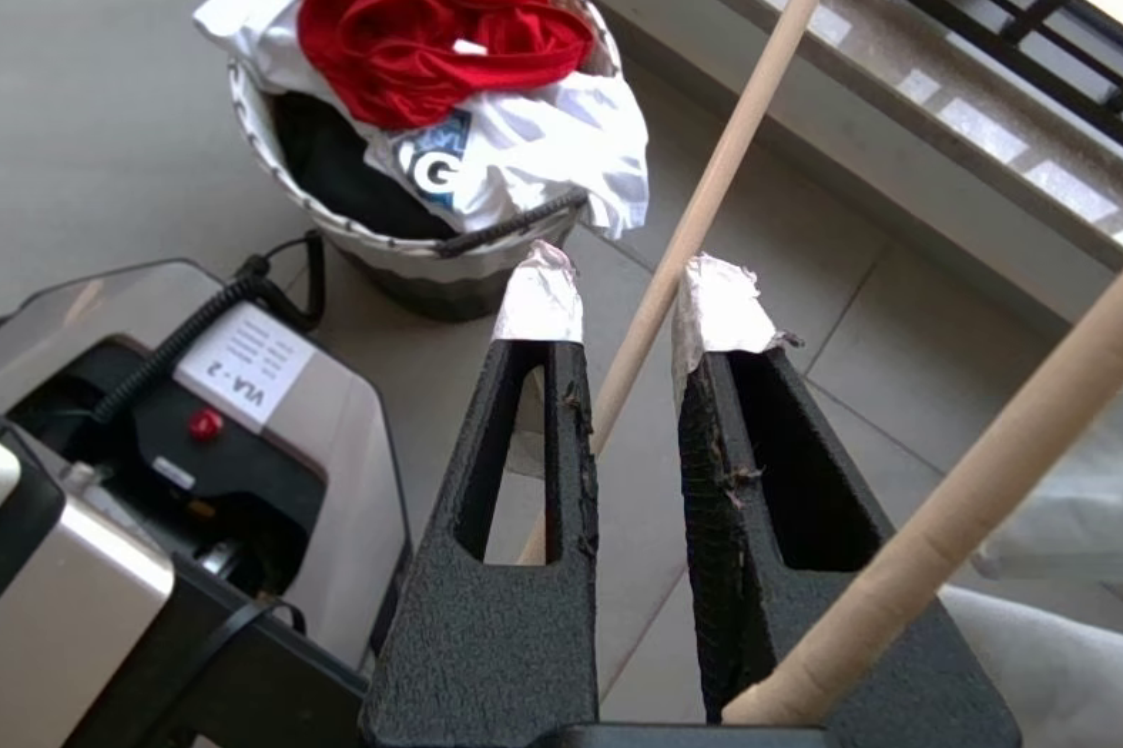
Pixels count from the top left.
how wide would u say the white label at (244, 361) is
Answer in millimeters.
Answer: 97 mm
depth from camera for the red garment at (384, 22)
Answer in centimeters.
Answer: Around 80.9 cm.
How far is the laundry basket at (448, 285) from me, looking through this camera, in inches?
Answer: Its depth is about 38.6 in.
